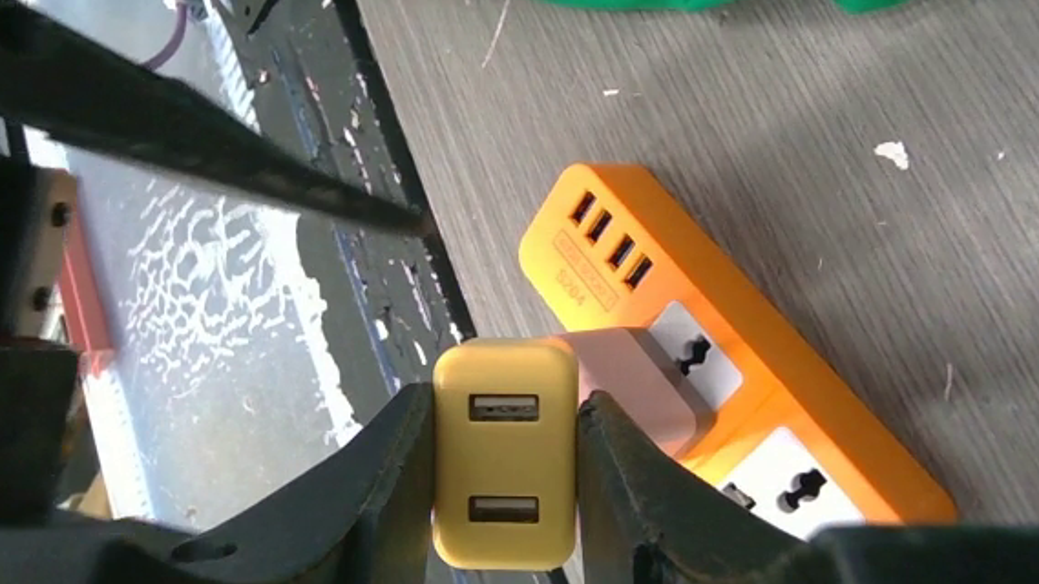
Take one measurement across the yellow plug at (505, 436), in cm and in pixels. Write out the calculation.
Actual span ≈ 4.0 cm
Edges: (505, 340), (505, 568)
Span in the image = 568 - 340 = 228 px
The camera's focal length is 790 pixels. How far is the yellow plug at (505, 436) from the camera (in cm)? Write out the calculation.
Distance = focal length * actual span / span in the image = 790 * 4.0 / 228 = 13.9 cm
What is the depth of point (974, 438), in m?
0.211
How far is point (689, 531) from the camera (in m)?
0.079
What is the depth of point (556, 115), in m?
0.310
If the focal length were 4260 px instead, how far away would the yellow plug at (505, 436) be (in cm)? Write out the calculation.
Distance = focal length * actual span / span in the image = 4260 * 4.0 / 228 = 74.7 cm
